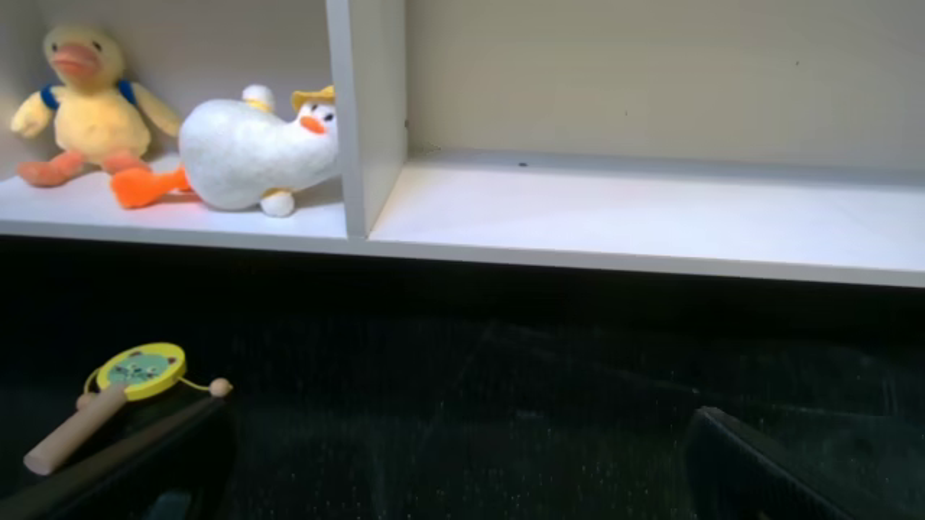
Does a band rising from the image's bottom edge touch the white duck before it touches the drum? No.
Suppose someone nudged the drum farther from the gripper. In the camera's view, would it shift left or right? Left.
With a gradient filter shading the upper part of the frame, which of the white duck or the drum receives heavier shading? The white duck.
